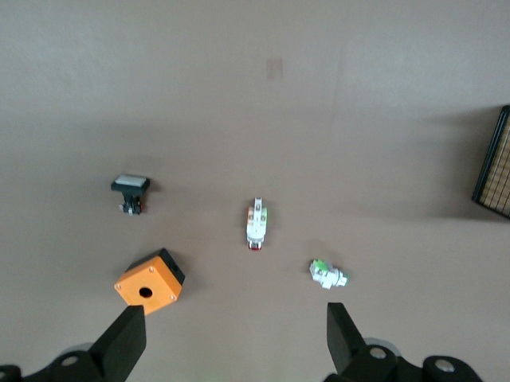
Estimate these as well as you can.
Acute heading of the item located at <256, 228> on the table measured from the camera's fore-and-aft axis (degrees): 5 deg
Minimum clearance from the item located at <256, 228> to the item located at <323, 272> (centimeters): 10cm
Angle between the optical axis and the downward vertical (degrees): 18 deg
